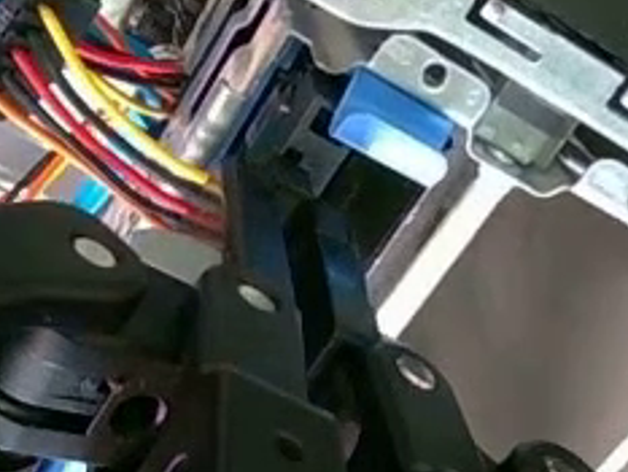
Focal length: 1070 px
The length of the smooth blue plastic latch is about 1.5 cm.
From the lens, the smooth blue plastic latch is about 14.4 cm away.
